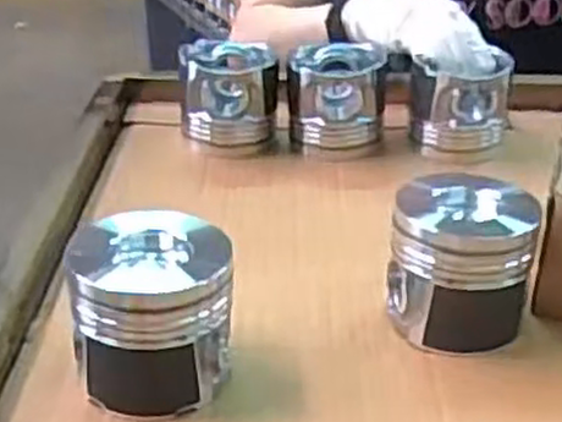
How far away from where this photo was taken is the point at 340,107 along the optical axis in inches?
32.76

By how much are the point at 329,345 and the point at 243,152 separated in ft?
1.12

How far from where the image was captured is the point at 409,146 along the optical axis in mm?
869

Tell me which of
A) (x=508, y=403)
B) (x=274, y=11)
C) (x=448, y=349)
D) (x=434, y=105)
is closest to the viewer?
(x=508, y=403)

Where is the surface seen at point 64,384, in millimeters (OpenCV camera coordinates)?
(-132, 106, 538)

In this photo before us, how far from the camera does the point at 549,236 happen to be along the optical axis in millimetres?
580

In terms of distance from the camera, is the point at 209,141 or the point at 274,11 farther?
the point at 274,11

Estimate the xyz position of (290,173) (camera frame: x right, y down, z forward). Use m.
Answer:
(0.009, -0.035, 0.837)

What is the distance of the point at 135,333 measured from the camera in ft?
1.64

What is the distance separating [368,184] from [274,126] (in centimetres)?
12.8

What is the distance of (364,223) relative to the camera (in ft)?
2.40

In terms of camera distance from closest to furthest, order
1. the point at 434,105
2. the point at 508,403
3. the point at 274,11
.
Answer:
the point at 508,403 < the point at 434,105 < the point at 274,11

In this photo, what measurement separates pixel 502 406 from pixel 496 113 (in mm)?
379

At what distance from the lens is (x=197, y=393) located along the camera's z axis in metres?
0.51

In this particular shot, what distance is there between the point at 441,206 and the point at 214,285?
0.521 feet

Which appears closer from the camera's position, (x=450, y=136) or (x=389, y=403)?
(x=389, y=403)

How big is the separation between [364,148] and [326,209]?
137 mm

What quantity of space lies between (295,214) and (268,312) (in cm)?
15.4

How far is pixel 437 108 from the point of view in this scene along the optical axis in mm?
827

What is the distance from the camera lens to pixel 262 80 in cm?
83.5

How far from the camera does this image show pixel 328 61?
879mm

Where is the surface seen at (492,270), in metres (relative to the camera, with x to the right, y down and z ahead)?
(0.136, 0.039, 0.566)

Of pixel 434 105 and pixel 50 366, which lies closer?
pixel 50 366
